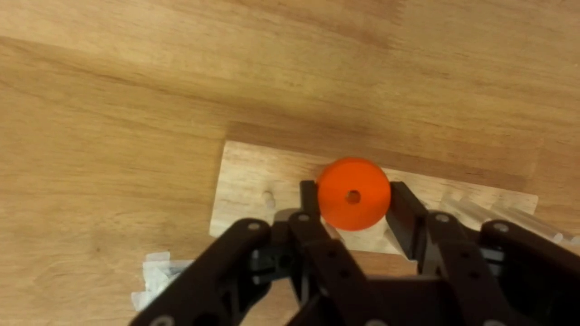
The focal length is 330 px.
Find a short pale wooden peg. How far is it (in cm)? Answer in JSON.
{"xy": [269, 199], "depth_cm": 17.6}
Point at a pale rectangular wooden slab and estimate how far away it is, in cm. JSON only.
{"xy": [244, 176], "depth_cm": 17.2}
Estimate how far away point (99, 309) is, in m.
0.185
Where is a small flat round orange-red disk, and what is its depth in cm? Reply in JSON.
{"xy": [349, 181], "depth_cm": 15.8}
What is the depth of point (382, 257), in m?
0.219
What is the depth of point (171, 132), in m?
0.169
